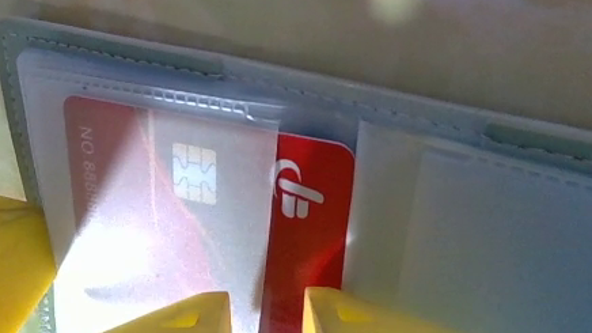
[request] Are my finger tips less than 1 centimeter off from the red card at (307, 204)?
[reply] nope
